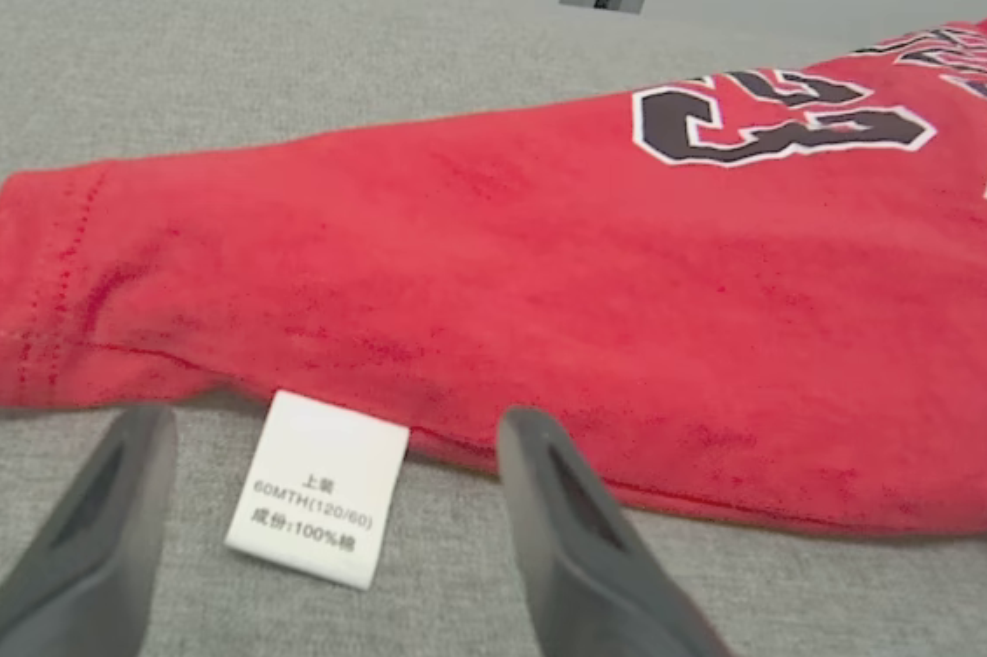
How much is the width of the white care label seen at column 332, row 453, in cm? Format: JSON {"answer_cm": 2.6}
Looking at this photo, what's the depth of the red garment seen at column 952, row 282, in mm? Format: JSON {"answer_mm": 189}
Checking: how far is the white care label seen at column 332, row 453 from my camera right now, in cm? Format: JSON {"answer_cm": 15.9}
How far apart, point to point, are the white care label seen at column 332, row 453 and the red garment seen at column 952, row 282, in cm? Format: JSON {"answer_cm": 14.4}
